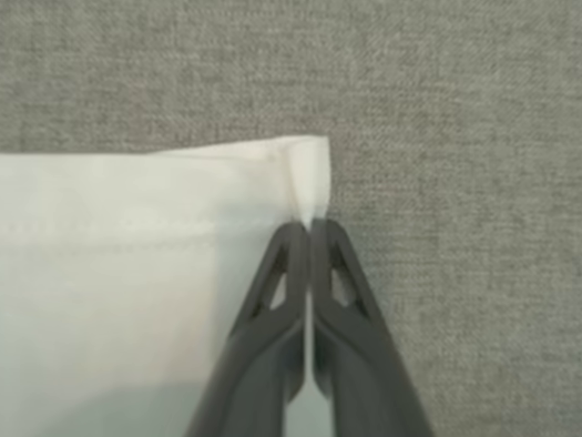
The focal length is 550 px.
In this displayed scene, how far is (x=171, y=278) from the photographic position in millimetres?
103

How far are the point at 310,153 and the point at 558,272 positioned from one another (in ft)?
0.185

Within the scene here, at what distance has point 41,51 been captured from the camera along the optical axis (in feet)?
0.338

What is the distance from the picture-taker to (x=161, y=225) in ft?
0.335

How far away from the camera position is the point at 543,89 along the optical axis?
113 mm

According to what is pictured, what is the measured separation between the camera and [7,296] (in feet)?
0.331

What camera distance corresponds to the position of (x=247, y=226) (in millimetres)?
103

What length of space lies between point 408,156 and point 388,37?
0.025 metres

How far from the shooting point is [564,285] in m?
0.113

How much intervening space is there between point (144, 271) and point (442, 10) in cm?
8.0

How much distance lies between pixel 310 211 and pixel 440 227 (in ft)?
0.087

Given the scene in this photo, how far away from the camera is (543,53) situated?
113 mm

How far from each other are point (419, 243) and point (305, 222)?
2.4cm

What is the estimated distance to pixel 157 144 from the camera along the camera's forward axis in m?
0.105

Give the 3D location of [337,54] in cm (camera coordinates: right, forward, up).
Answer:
(0.9, 10.8, 3.3)

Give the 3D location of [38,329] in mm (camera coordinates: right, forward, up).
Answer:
(-47, 102, -21)

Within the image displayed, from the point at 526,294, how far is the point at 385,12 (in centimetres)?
6.4

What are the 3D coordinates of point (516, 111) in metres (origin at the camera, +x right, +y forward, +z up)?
(0.046, 0.112, 0.022)
